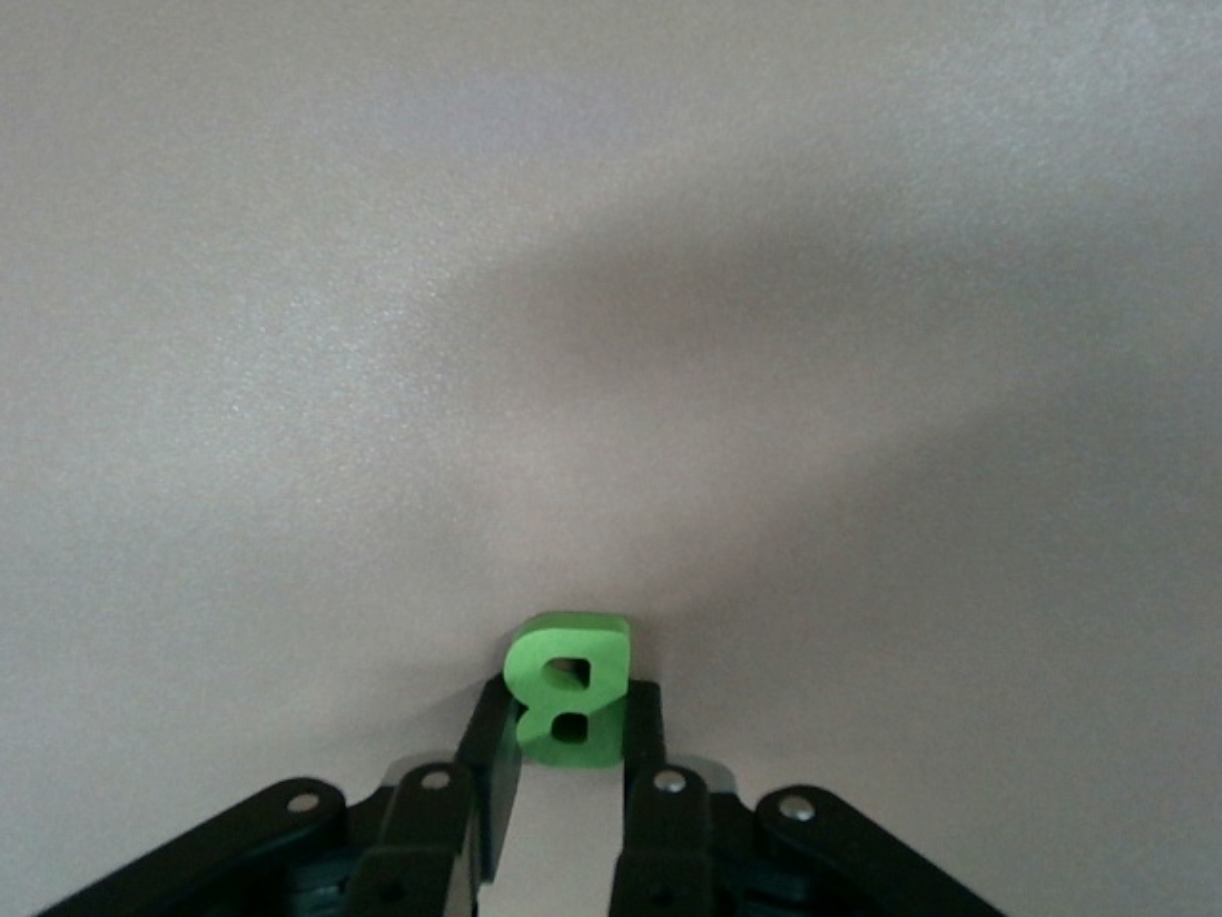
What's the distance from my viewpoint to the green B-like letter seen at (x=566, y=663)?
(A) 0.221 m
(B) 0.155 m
B
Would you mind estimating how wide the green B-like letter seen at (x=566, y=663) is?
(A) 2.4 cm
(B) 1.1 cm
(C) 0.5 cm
A
